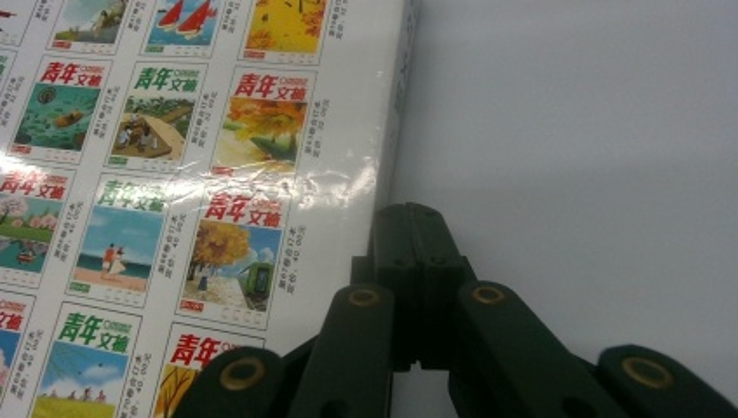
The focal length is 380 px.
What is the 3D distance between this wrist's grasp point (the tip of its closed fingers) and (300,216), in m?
0.030

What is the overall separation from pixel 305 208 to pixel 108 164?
0.085m

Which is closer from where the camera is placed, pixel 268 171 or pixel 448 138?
pixel 268 171

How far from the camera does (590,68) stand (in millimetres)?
138

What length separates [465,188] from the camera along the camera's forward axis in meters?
0.137

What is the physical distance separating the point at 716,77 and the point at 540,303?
0.099 meters

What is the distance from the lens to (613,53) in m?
0.138

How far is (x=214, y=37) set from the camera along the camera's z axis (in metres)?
0.146

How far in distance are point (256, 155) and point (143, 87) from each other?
64mm

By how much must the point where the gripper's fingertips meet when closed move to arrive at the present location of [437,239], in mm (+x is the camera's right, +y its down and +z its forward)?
(6, 0, -30)

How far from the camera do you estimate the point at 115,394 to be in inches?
4.97

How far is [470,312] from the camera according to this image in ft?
0.210

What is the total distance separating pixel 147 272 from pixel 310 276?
5.9cm

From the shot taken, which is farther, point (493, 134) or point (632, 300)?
point (493, 134)

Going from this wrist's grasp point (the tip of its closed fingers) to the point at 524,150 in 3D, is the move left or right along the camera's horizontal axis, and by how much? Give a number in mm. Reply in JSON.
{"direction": "right", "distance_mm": 47}

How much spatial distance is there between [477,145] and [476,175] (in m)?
0.012

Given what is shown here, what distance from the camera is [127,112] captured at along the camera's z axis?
150 millimetres

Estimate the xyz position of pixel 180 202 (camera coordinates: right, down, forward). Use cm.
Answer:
(-6.3, -0.2, 12.7)

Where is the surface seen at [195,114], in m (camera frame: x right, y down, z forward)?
(-0.063, -0.035, 0.137)

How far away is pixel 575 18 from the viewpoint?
144 mm

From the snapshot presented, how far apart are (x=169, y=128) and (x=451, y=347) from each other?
0.124m

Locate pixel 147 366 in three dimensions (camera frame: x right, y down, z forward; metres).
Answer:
(-0.075, 0.053, 0.127)

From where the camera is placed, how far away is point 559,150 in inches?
5.27

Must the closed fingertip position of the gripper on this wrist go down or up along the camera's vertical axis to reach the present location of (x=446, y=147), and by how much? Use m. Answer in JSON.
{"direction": "up", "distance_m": 0.030}
